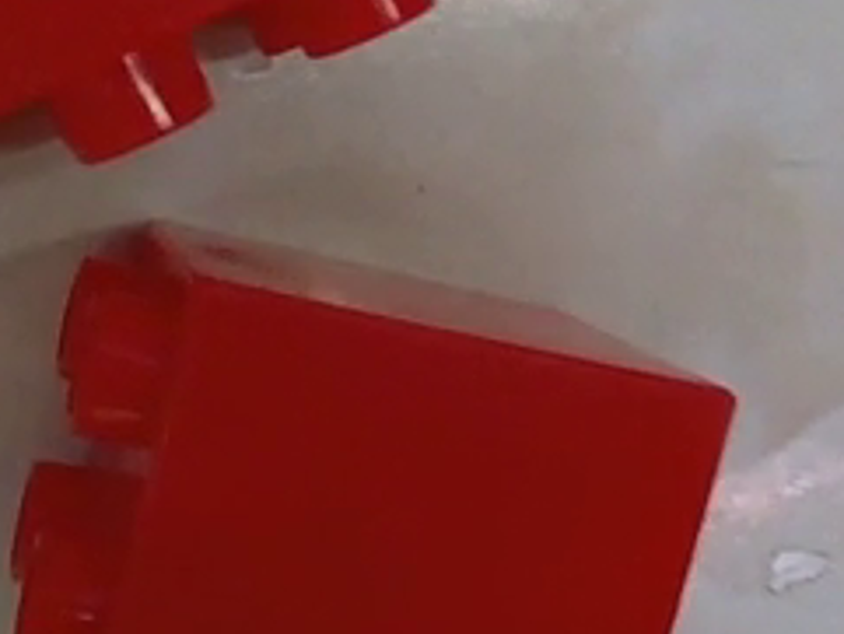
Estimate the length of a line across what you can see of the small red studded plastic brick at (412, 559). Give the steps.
True size ≈ 4.7 cm
Opposite edges: (30, 474), (677, 618)
Size in the image = √((677 - 30)² + (618 - 474)²) = 663 px
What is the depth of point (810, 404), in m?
0.14
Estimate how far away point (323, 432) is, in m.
0.09
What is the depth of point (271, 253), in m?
0.10
